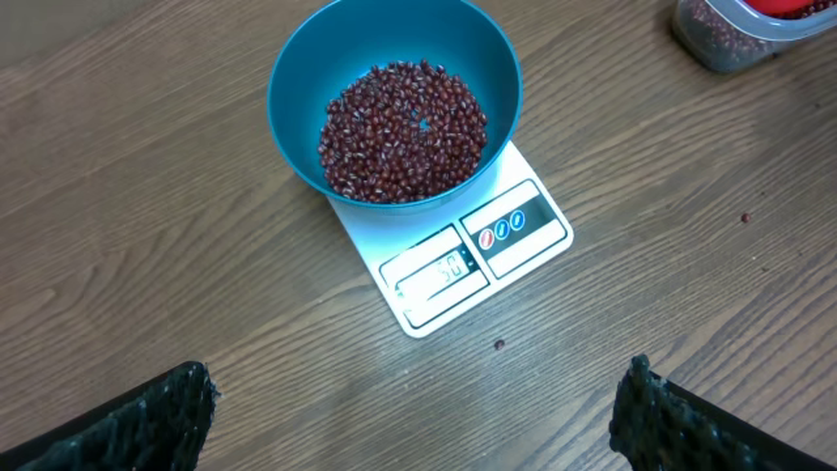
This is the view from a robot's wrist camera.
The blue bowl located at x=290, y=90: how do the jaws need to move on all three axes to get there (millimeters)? left: 91 millimetres, up: 33 millimetres, forward: 242 millimetres
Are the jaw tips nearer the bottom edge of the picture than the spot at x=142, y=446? no
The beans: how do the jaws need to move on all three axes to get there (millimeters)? left: 13 millimetres, up: 2 millimetres, forward: 253 millimetres
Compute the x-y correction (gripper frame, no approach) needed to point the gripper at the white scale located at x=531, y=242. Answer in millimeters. right: 86 millimetres, down: 77 millimetres
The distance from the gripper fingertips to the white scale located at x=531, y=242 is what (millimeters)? approx. 251 millimetres
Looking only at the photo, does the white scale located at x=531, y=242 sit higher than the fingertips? yes
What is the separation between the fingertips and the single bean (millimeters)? approx. 365 millimetres
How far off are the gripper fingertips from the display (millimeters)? approx. 230 millimetres
